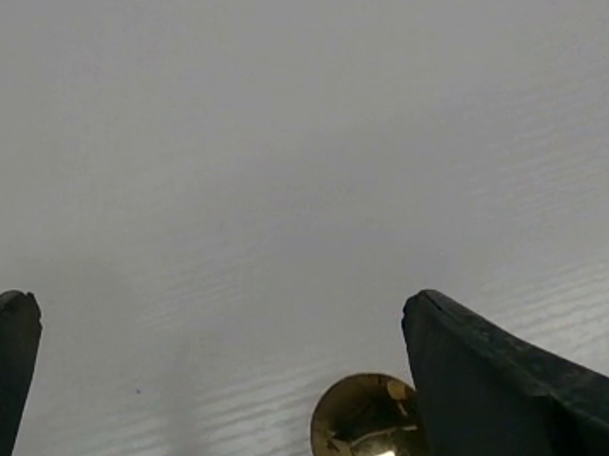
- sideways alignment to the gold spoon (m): right by 0.041
